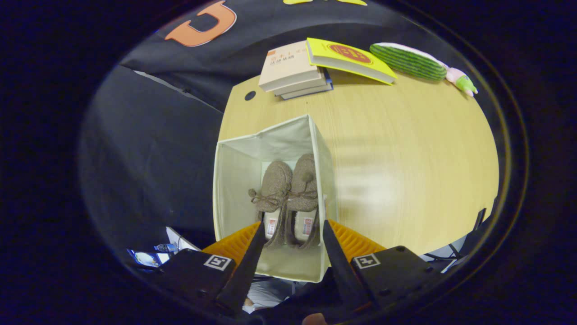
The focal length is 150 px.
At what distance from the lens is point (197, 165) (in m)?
0.815

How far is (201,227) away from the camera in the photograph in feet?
2.739

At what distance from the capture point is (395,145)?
288mm

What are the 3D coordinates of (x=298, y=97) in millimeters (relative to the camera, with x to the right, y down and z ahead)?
(14, -265, 431)

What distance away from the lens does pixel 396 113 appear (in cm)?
29.6

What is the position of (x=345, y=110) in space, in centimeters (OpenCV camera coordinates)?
(14.2, -18.1, 35.7)

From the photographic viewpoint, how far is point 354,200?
0.999 ft

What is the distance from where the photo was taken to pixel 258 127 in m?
0.464

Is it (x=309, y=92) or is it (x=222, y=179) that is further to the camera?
(x=309, y=92)

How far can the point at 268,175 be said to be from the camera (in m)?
0.343

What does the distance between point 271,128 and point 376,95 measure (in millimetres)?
341

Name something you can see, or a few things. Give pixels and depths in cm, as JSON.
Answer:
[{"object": "open storage box", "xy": [234, 180], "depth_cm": 29.8}, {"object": "pale wooden table", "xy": [405, 149], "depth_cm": 27.4}]

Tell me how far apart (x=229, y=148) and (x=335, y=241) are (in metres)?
0.272

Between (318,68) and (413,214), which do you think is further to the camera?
(318,68)

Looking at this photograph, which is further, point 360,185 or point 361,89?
point 361,89

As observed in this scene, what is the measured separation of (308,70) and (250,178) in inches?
13.43

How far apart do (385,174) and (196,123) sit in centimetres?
100.5

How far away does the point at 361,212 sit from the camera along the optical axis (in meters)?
0.291
